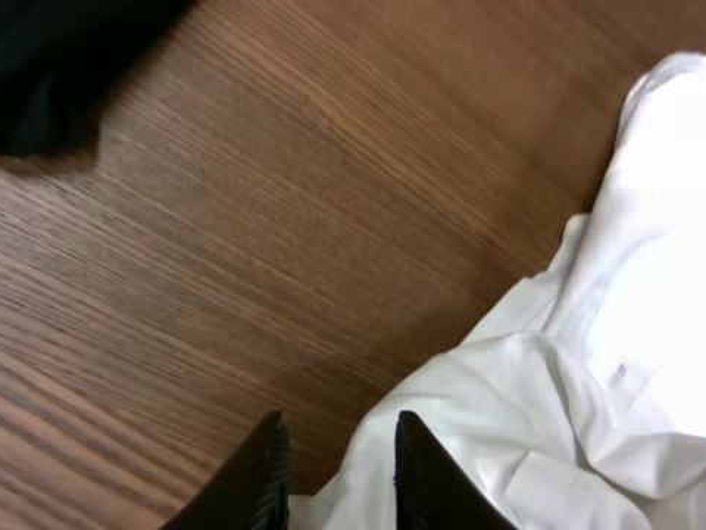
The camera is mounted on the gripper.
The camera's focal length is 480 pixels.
What is the depth value of the spot at (281, 442) (cm)? Round it.
8 centimeters.

What distance is there between the spot at (281, 442) and the spot at (474, 243) (cm)? Round it.
14 centimeters.

What's the z-distance of the spot at (218, 324) from the camera (cm)? Round it.
16 centimeters.

Find out if the spot at (113, 429) is farther than 10 centimeters from the camera
Yes.

Need the farther of the spot at (474, 243) and the spot at (634, 114) from the camera.
The spot at (634, 114).

What is the distance between the camera and the spot at (555, 215) (cm)? Round it.
22 centimeters.

The spot at (540, 46) — depth (cm)? Round it.
23 centimeters.

